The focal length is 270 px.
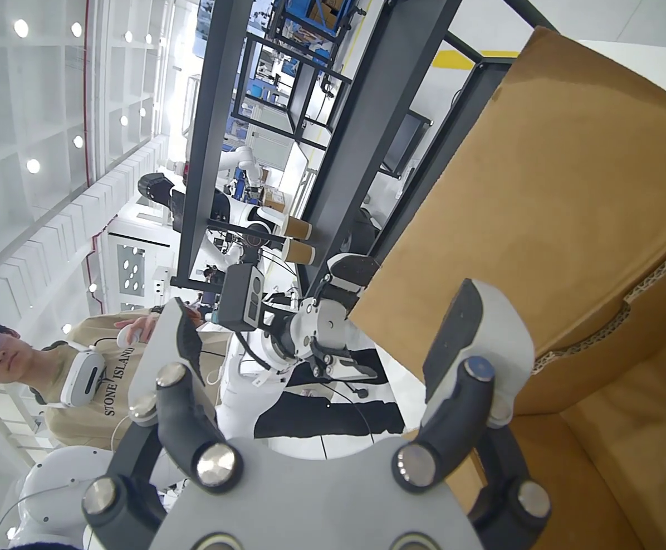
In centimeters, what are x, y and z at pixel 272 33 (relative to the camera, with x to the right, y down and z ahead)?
(-51.6, -202.3, 211.4)

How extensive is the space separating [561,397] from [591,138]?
226 mm

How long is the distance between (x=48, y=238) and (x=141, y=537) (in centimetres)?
452.4

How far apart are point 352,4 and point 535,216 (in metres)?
3.06

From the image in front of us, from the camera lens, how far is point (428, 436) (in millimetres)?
64

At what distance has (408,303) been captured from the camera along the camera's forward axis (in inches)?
7.69

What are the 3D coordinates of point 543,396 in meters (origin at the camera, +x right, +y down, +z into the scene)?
(0.178, 0.104, 0.219)

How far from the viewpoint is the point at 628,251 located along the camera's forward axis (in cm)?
12.2

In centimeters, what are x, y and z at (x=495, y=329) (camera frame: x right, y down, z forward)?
(4.8, 1.7, 7.8)

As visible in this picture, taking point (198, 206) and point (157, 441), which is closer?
point (157, 441)

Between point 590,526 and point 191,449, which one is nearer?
point 191,449

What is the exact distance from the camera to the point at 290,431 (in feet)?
3.03

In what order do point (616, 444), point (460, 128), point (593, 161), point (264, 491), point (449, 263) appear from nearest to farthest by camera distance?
point (264, 491)
point (593, 161)
point (449, 263)
point (616, 444)
point (460, 128)

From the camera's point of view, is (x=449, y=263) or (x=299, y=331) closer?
(x=449, y=263)

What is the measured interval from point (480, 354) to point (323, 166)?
765mm

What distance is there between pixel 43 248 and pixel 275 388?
4.22m

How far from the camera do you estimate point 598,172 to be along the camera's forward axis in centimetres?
12.0

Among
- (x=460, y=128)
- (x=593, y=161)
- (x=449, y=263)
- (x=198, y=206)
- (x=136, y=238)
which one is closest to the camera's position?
(x=593, y=161)

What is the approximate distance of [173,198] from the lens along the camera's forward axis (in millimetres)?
1323

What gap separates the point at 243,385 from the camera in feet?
1.39

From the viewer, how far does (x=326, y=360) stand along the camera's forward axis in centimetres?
26.8

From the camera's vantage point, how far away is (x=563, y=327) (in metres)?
0.15

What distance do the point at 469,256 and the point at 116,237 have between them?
555.2 centimetres
